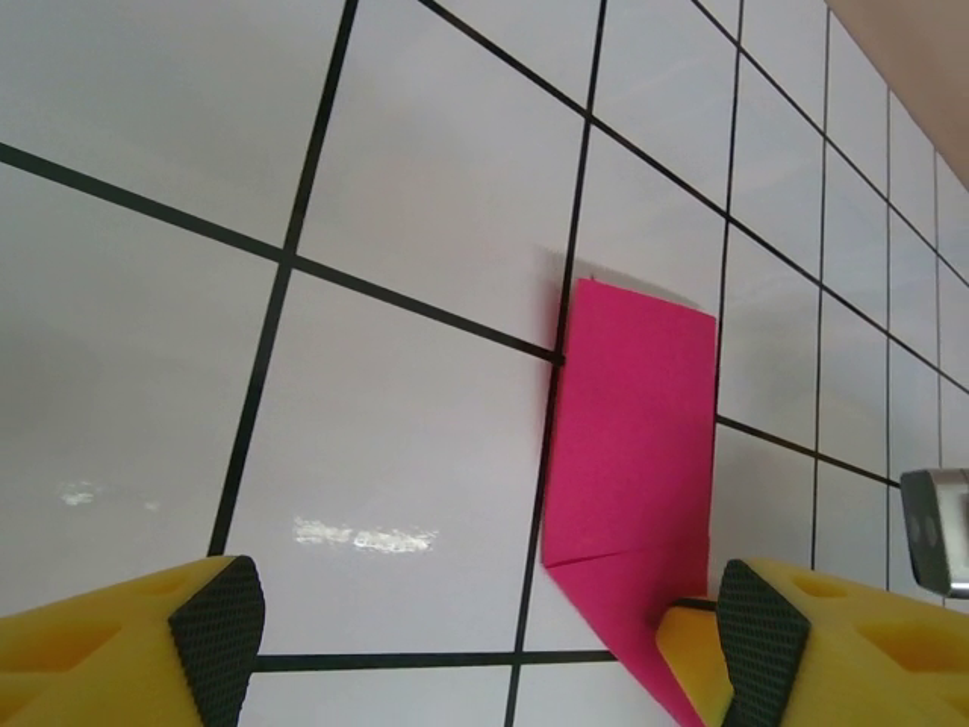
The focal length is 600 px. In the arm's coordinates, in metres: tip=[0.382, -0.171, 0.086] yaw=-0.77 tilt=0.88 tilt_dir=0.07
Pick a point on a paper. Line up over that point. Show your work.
Paper: at (636, 424)
Going straight down, the gripper lands at: (301, 534)
Offset right in the image: about 0.133 m
Offset up in the image: about 0.032 m
Image right, in the arm's axes = (cos(yaw), sin(yaw)) = (cos(-0.77), sin(-0.77)) = (0.718, -0.696)
Image up, in the arm's axes = (-sin(yaw), cos(yaw)) = (0.696, 0.718)
Move = offset right * image right + offset up * image up = 0.133 * (0.718, -0.696) + 0.032 * (0.696, 0.718) = (0.118, -0.070) m
Target = tip + move = (0.382, -0.171) + (0.118, -0.070) = (0.500, -0.241) m
Distance to move = sqrt(0.118^2 + (-0.070)^2) = 0.137 m
Already lined up (within 0.02 m)? 0.137 >= 0.02, so no
